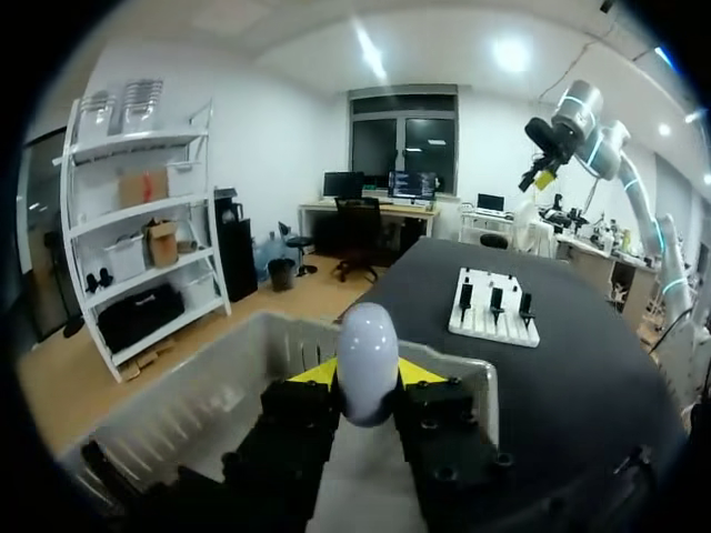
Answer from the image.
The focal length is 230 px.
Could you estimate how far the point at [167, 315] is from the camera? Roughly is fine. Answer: Roughly 1.21 metres
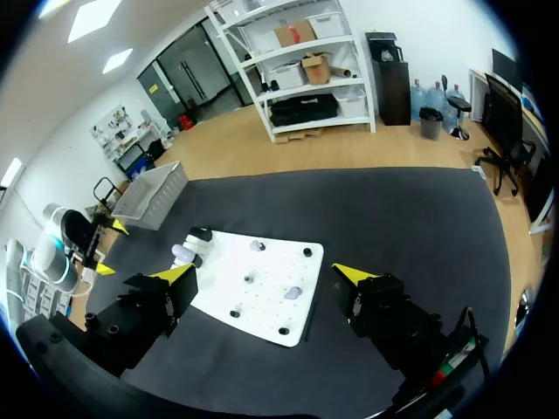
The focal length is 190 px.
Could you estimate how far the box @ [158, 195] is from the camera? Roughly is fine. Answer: Roughly 0.48 metres
